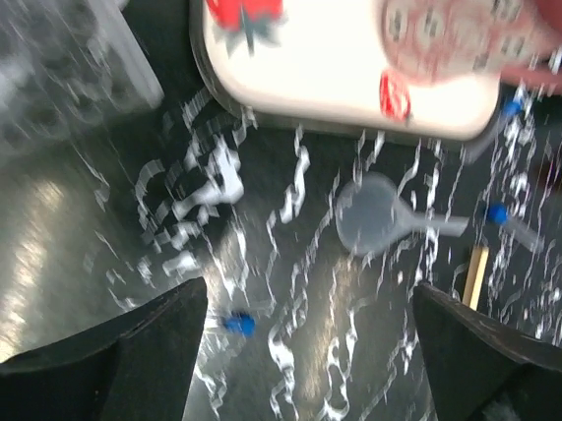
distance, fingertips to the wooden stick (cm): 26.9
